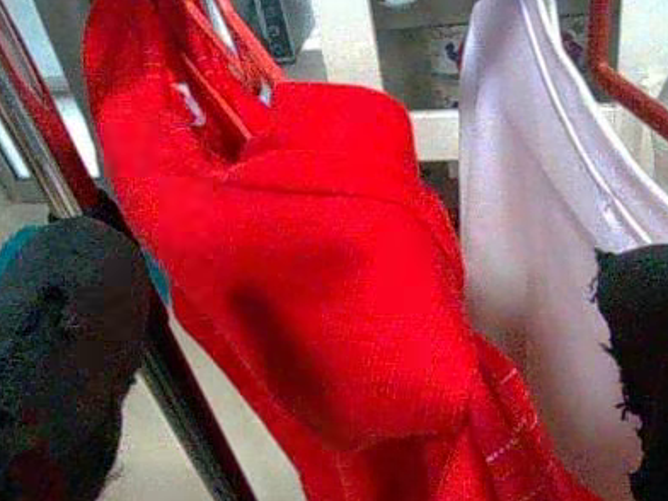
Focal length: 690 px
Need depth of the point at (614, 266) from the camera. (in centimeters) Use a full sentence.
The camera sees the point at (614, 266) at a depth of 10.1 cm.
What depth would a depth sensor at the camera report for the point at (401, 283) (centimeters)? Use a full sentence.
From the look of it, the point at (401, 283) is 15.5 cm from the camera.
Can you tell me which is farther away, the point at (583, 133) or the point at (218, 479)? Use a full sentence.
Checking the point at (583, 133) against the point at (218, 479), the farther from the camera turns out to be the point at (218, 479).
Out of the point at (210, 164) and the point at (96, 460), which is closer in? Use a full sentence.
Checking the point at (210, 164) against the point at (96, 460), the one with less depth is the point at (96, 460).
please estimate depth for the point at (304, 293)
(in centimeters) Use a full sentence.
The point at (304, 293) has a depth from the camera of 16.5 cm.
